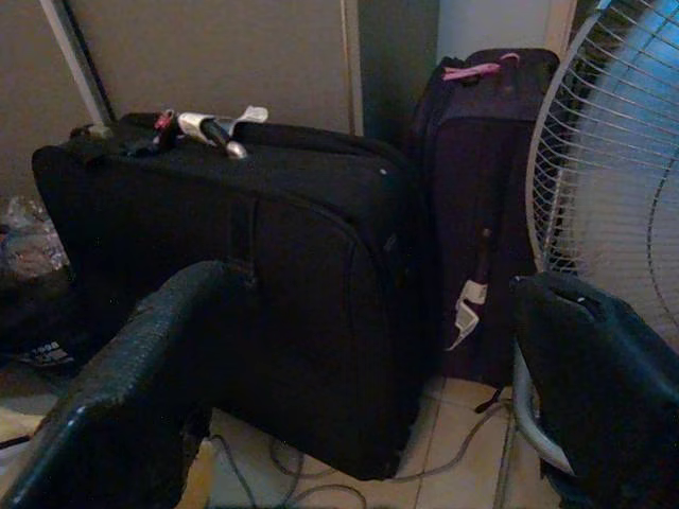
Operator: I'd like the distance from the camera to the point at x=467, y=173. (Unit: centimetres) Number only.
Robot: 63.9
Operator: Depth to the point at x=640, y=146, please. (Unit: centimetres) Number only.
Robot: 30.1
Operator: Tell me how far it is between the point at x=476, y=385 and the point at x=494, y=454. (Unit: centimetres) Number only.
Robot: 15.0
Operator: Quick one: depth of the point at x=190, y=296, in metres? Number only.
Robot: 0.076
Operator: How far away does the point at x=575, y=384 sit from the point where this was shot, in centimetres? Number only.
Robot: 7.7
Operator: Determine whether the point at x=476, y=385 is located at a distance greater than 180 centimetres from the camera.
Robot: nope
